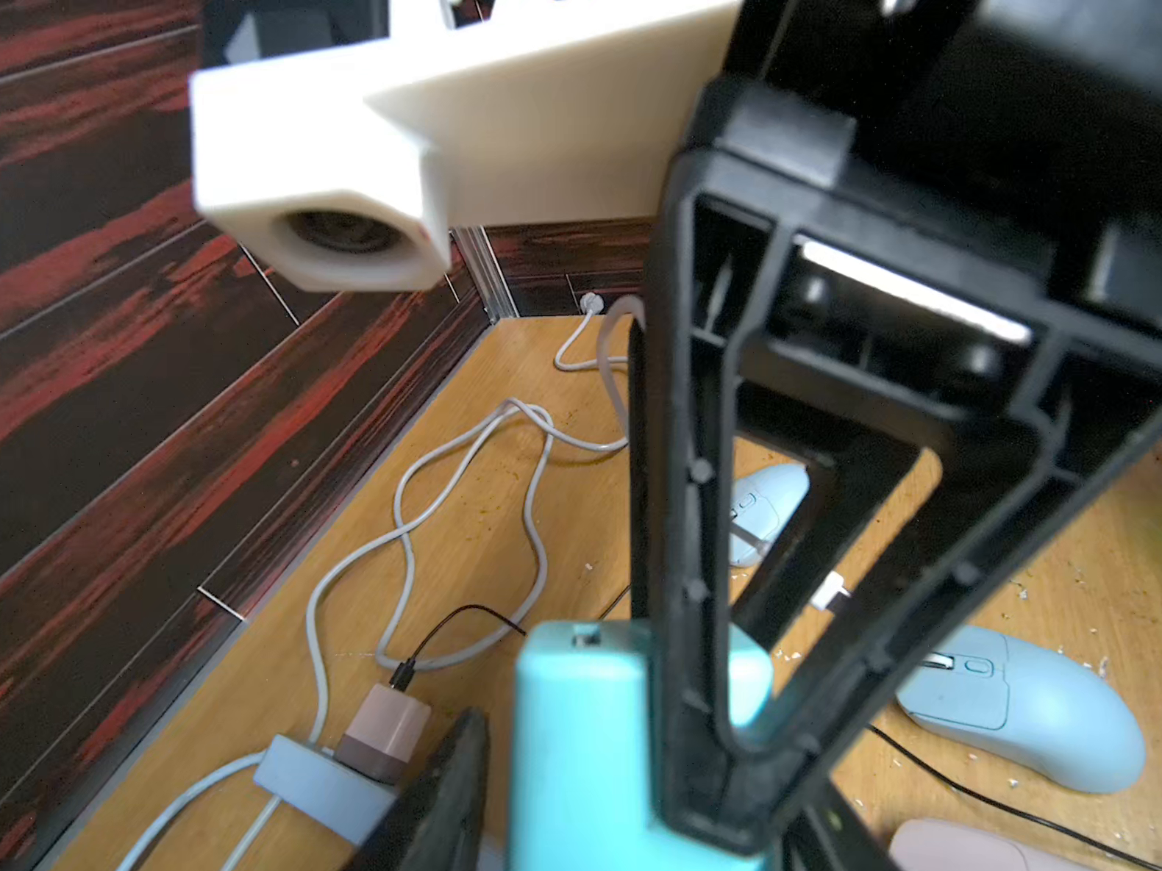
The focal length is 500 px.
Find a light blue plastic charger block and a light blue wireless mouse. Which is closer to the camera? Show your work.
Light blue plastic charger block: at (587, 831), depth ≈ 6.8 cm
Light blue wireless mouse: at (999, 693), depth ≈ 24.9 cm
Compare the depths: 6.8 < 24.9
Closer: light blue plastic charger block
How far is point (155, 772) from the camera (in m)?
0.38
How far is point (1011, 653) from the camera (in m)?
0.26
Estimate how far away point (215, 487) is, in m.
0.45
